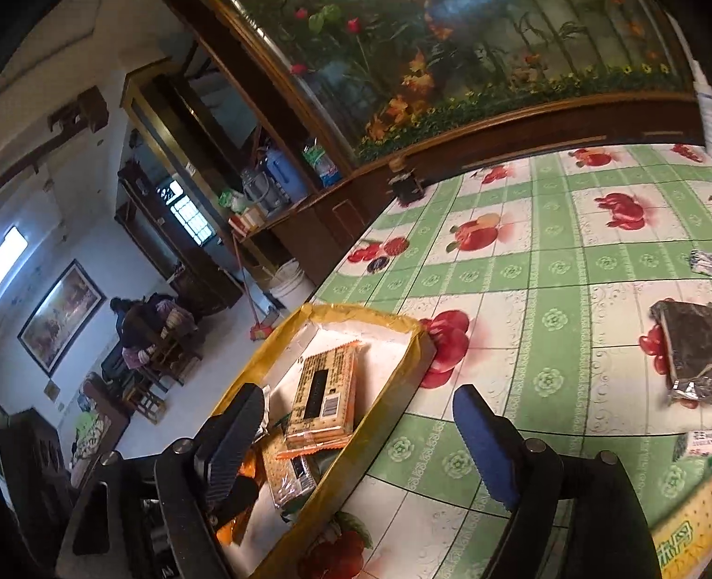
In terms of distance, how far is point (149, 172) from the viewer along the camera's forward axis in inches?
122.50

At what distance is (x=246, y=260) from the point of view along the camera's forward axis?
229.7 cm

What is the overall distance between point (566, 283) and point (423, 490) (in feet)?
0.689

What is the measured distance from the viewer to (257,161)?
1686 millimetres

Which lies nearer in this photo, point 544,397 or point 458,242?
point 544,397

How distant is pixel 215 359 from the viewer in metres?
2.633

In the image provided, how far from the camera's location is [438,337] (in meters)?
0.258

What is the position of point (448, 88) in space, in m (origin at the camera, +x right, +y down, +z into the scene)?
(0.383, -0.853, 0.950)

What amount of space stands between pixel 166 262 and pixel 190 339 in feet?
5.523

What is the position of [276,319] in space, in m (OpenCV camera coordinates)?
(-0.697, 0.256, 2.439)

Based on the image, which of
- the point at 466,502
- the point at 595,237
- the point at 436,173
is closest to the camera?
the point at 466,502

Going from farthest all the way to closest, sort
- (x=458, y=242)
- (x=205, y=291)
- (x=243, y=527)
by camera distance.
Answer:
(x=205, y=291), (x=458, y=242), (x=243, y=527)

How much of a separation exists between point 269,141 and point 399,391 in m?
1.869

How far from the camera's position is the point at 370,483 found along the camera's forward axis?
0.581ft

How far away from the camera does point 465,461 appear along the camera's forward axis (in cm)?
15.4

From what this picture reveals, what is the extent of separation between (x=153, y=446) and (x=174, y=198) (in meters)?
3.781

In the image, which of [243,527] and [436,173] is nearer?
[243,527]

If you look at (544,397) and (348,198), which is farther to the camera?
(348,198)

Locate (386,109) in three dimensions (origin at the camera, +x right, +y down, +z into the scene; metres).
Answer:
(0.135, -0.823, 1.119)

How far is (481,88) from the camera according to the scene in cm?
89.0

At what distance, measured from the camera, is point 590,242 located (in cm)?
22.1

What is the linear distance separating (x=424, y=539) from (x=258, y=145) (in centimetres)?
212.5

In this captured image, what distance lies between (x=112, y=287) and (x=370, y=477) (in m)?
5.203
